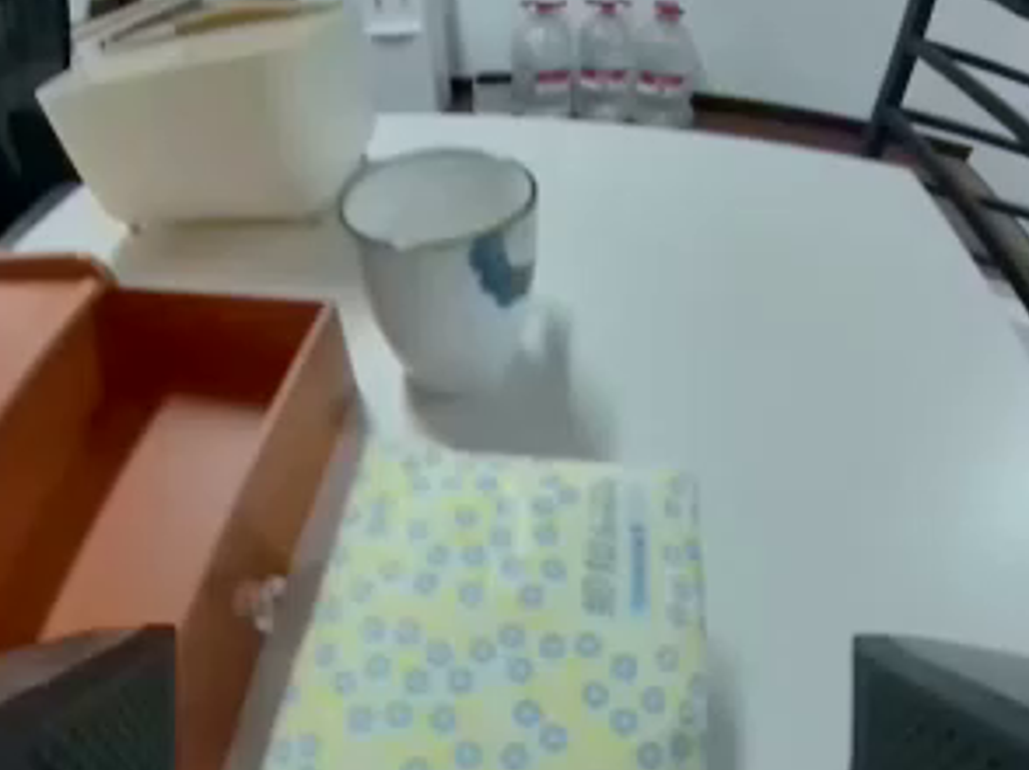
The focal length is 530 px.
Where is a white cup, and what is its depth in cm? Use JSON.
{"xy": [446, 222], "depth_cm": 24.4}
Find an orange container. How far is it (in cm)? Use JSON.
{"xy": [64, 453], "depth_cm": 20.9}
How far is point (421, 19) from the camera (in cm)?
188.1
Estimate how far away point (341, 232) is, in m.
0.345
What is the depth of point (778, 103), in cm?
211.0
